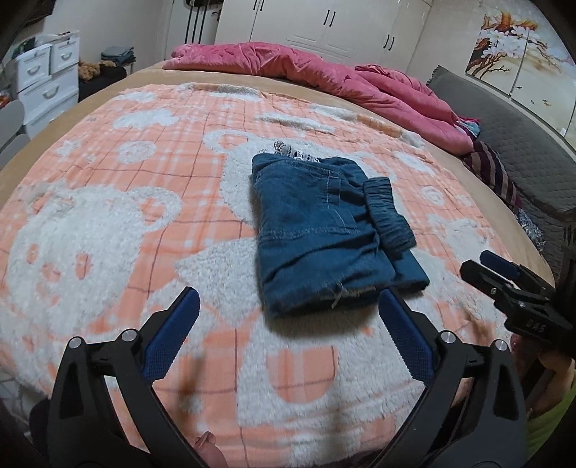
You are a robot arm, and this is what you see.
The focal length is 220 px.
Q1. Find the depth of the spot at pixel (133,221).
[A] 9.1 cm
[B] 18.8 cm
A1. [B] 18.8 cm

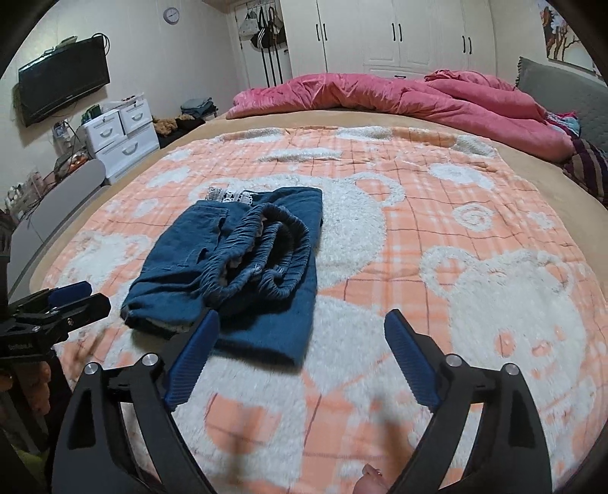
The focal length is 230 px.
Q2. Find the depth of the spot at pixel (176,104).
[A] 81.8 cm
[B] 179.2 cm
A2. [B] 179.2 cm

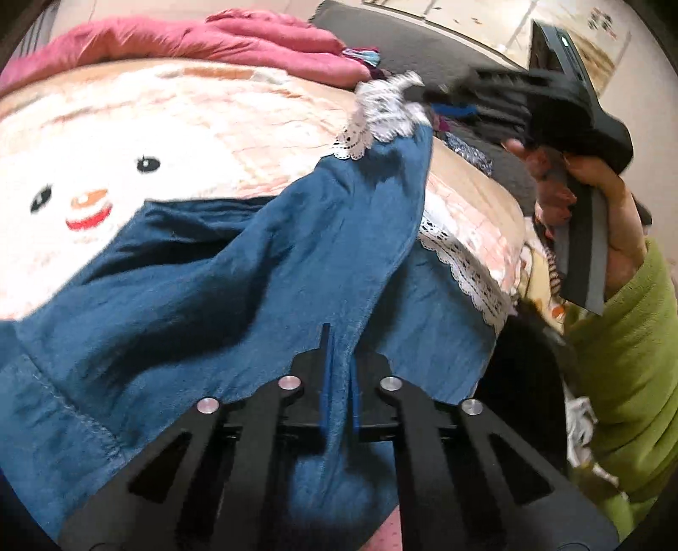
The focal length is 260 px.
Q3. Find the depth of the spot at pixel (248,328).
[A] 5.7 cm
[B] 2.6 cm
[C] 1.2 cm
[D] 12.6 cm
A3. [D] 12.6 cm

